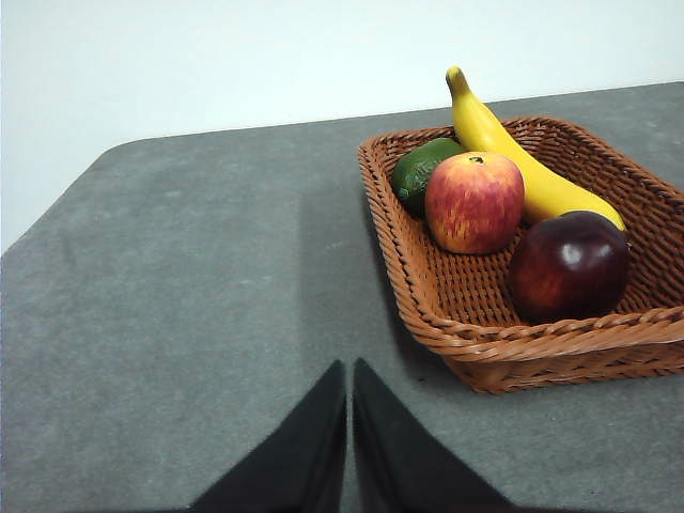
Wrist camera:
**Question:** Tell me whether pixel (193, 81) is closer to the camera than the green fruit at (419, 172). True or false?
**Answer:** false

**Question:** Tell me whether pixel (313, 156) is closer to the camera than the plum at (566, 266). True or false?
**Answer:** false

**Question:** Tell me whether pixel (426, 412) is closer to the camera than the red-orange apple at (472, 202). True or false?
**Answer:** true

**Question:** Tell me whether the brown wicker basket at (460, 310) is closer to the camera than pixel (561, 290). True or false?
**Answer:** false

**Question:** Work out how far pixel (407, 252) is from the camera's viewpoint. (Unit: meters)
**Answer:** 0.272 m

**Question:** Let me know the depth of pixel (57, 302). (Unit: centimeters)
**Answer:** 36.9 cm

